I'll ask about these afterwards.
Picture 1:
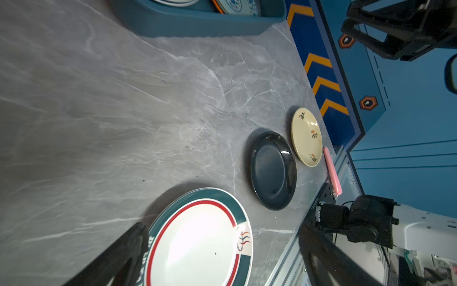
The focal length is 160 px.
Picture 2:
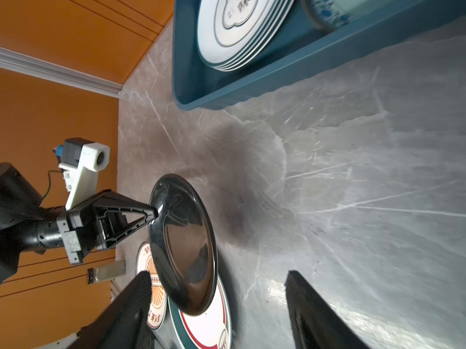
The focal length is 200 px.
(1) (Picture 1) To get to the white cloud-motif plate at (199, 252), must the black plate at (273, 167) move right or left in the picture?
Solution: left
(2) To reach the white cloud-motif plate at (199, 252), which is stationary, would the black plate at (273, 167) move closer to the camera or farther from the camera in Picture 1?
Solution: closer
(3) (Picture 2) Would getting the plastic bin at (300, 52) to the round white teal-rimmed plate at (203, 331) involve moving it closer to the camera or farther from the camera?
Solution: farther
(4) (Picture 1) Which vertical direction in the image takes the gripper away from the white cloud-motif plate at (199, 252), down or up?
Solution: up
